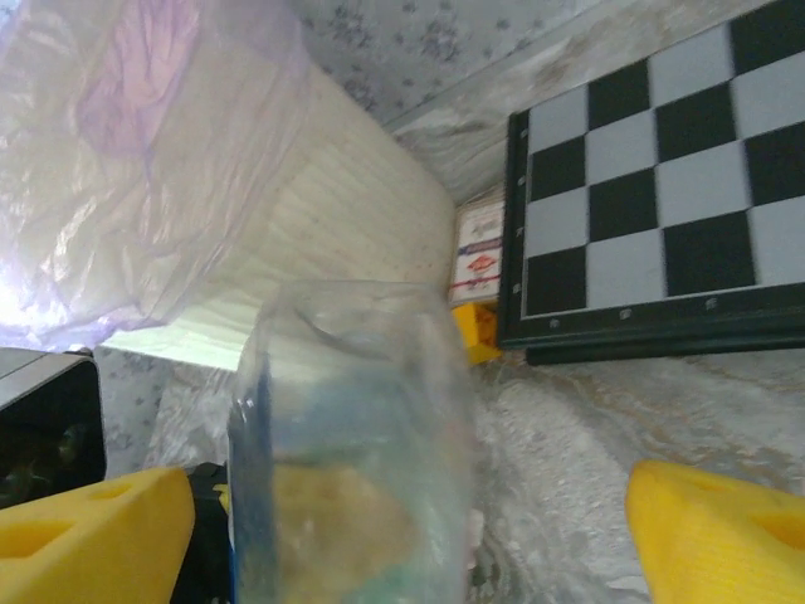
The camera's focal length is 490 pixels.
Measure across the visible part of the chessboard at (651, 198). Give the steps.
Actual size: about 18.2 cm
Edges: (651, 55), (651, 355)
Size in pixels = 355 - 55 = 300 px
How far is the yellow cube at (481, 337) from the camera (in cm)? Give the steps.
Actual size: about 4.2 cm
Edges: (470, 304), (489, 359)
Size in pixels = sqrt((489 - 470)^2 + (359 - 304)^2) = 58 px
Distance from the camera = focal length * actual size / size in pixels = 490 * 4.2 / 58 = 35.5 cm
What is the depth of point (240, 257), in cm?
26.6
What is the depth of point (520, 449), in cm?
31.3
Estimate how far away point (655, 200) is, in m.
0.265
